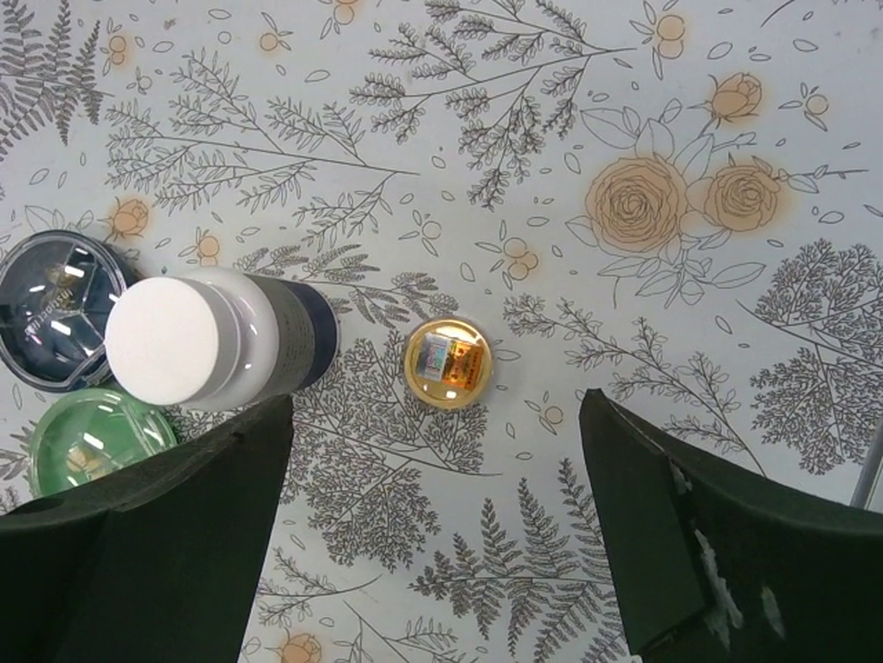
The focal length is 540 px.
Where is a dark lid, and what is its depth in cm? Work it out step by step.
Location: (62, 279)
Edges: (36, 388), (77, 234)
Size in the image = √((77 − 36)² + (388 − 234)²) = 159 px
Actual size ≈ 7.4 cm
Depth = focal length × actual size ÷ size in the image = 540 × 7.4 ÷ 159 = 25.1 cm
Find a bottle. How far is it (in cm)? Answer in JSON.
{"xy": [213, 339], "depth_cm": 15.8}
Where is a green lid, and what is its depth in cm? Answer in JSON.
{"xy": [97, 431], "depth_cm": 25.1}
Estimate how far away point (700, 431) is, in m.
0.217
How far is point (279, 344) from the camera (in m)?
0.184
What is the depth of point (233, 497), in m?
0.106
